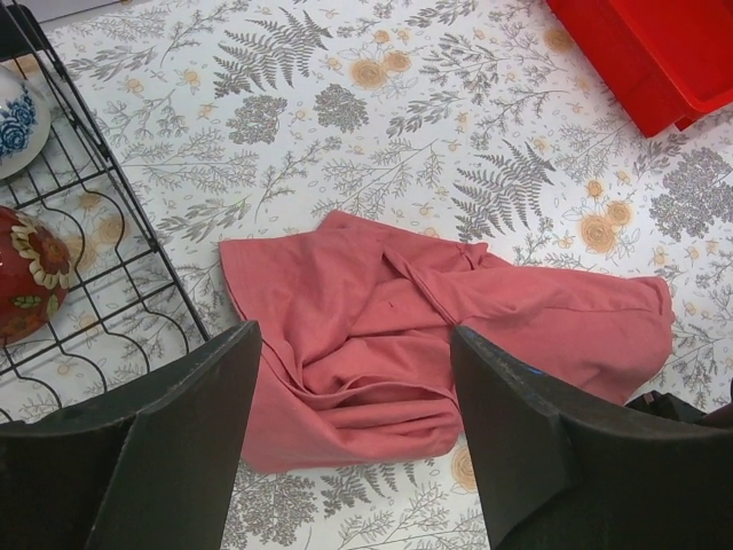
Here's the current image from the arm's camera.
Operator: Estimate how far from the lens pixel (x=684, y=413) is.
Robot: 34 centimetres
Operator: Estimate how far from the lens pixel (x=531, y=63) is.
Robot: 55 centimetres
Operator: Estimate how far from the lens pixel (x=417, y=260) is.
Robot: 44 centimetres
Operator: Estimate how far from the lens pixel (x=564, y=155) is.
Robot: 52 centimetres
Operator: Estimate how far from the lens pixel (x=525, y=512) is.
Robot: 8 centimetres
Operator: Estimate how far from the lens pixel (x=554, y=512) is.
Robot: 7 centimetres
